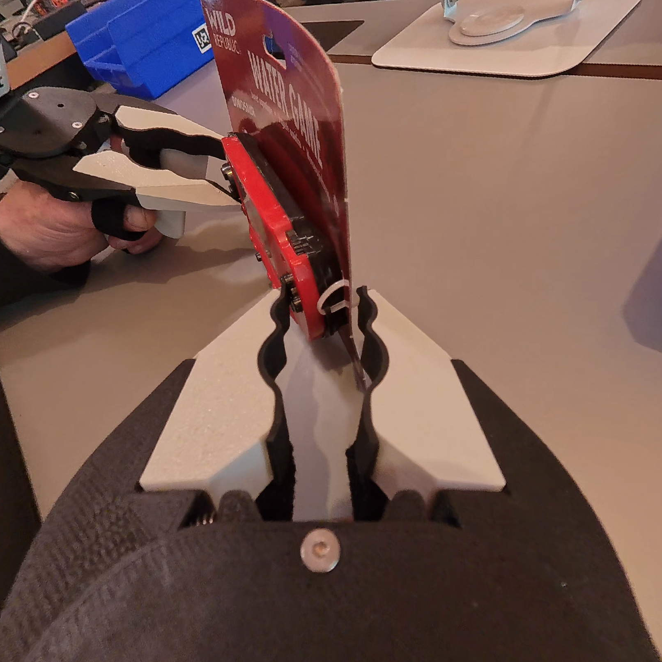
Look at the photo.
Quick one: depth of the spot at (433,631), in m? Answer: 0.043 m
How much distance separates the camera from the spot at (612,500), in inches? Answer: 5.3 in
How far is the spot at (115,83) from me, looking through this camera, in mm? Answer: 562 mm
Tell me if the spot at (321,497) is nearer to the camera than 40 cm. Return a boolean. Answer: True
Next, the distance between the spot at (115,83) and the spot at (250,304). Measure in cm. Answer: 61.6 cm
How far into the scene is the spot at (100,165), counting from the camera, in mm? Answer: 207 mm
